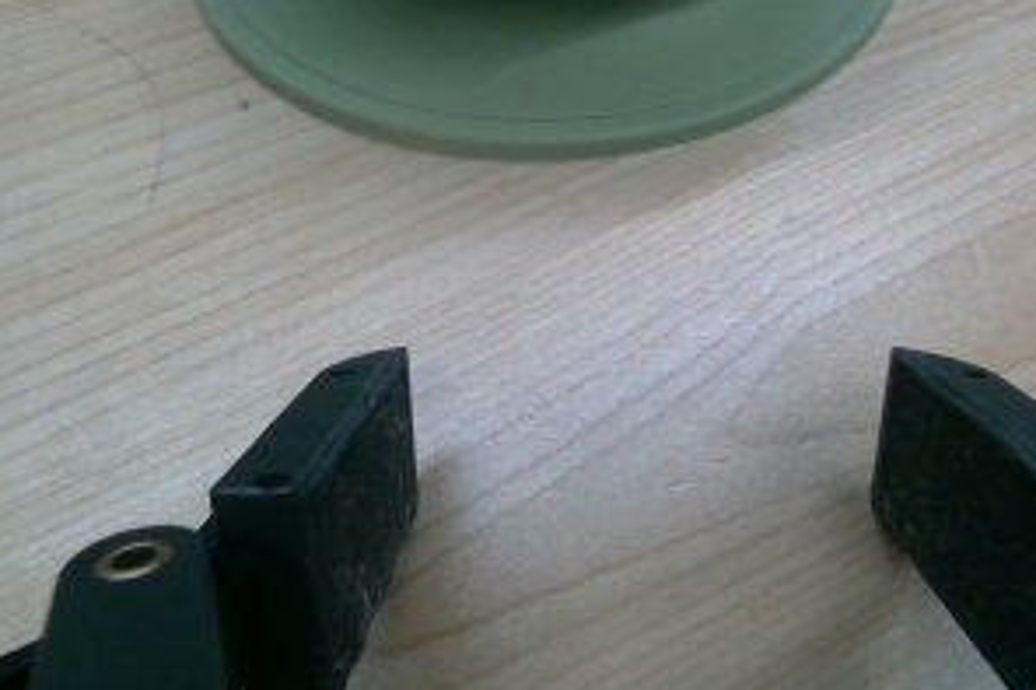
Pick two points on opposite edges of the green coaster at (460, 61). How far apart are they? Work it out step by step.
True size ≈ 12.3 cm
Opposite edges: (229, 49), (859, 49)
Apparent size = 859 - 229 = 630 px
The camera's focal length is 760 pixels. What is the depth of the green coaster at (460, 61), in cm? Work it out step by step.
Depth = focal length × true size / apparent size = 760 × 12.3 / 630 = 14.8 cm
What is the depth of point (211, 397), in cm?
11.5
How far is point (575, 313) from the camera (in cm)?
12.2
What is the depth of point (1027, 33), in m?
0.154
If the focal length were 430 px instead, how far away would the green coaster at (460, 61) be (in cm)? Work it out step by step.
Depth = focal length × true size / apparent size = 430 × 12.3 / 630 = 8.4 cm
